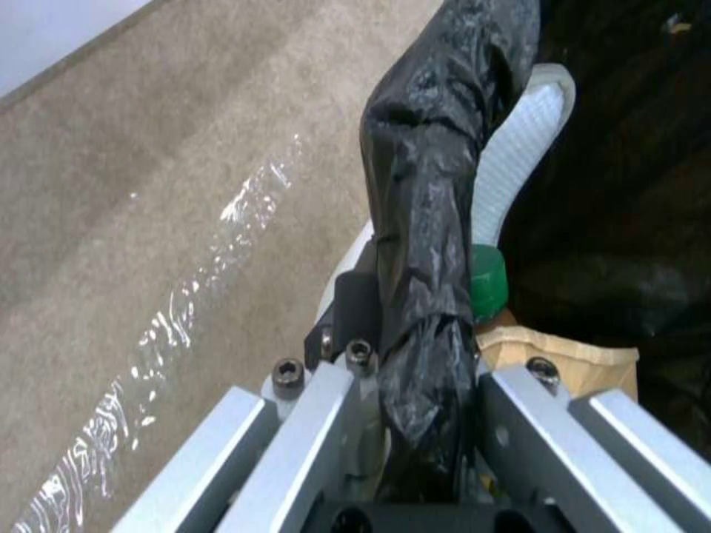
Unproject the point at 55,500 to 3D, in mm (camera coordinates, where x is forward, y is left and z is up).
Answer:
(313, 259, -154)

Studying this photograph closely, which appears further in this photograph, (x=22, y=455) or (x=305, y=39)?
(x=305, y=39)

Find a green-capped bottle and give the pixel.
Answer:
(489,281)

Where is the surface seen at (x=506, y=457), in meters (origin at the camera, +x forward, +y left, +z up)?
(0.079, -0.033, -0.032)

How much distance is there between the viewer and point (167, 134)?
17.49 inches

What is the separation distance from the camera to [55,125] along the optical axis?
0.403 m

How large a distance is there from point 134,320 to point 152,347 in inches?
1.15

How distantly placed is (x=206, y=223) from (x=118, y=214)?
9.1cm

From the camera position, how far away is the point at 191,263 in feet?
1.338

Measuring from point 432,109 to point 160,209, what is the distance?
401 millimetres

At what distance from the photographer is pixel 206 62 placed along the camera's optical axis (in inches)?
19.37

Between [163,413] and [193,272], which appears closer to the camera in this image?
[163,413]

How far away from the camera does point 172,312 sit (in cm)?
38.7

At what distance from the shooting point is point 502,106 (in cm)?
10.8

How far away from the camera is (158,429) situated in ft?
1.155

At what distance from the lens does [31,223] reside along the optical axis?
368mm

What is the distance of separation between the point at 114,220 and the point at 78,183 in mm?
49

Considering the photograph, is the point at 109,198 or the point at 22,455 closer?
the point at 22,455
